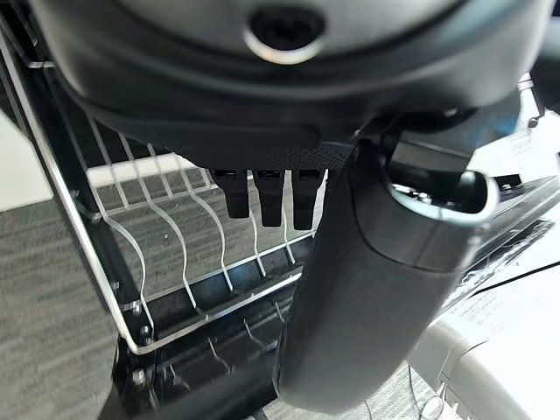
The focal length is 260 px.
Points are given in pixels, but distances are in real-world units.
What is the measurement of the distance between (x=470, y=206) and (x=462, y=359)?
0.36 meters

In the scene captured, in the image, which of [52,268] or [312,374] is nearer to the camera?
[312,374]

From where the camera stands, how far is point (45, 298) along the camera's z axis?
22.03 inches

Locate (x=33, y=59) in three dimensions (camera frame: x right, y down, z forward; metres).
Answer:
(-0.212, -0.131, 0.211)

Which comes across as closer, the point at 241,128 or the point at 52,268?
the point at 241,128

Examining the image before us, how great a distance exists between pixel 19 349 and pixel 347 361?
76.7 centimetres

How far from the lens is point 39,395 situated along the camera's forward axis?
53.5cm

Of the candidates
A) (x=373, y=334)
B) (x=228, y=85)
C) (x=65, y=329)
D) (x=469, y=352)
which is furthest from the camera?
(x=65, y=329)

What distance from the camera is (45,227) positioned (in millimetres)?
575

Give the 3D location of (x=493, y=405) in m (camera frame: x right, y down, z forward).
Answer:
(0.229, 0.211, 0.298)

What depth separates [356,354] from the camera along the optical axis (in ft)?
0.25

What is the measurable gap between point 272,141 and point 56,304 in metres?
0.74

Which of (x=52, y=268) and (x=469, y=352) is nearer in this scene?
(x=469, y=352)

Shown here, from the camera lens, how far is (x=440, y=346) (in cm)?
34.6

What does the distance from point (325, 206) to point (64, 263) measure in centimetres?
72.8

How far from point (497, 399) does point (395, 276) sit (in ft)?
1.20

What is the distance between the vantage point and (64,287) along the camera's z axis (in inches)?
22.65

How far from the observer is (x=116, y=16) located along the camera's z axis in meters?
0.04

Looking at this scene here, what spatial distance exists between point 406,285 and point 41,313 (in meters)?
0.77

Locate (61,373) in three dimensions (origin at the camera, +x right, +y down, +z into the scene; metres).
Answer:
(-0.491, 0.324, 0.555)

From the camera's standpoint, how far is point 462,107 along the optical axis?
0.173 ft

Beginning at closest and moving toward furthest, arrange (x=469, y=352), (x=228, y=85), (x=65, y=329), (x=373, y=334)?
(x=228, y=85) < (x=373, y=334) < (x=469, y=352) < (x=65, y=329)

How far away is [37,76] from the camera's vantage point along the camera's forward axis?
0.21 m
